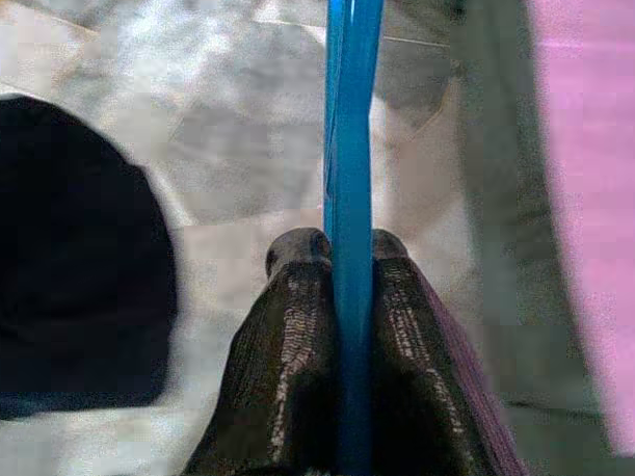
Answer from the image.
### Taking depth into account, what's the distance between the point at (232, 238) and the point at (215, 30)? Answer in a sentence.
The point at (232, 238) and the point at (215, 30) sit about 20.4 in from each other.

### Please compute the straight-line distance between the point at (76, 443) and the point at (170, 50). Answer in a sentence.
The Euclidean distance from the point at (76, 443) to the point at (170, 50) measures 31.2 in.

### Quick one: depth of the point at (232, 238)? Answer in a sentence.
Looking through the camera, the point at (232, 238) is about 30.2 in away.

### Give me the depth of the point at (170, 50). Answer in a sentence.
The depth of the point at (170, 50) is 37.0 in.

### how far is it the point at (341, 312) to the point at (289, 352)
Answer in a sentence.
The distance separating the point at (341, 312) and the point at (289, 352) is roughly 0.5 in.

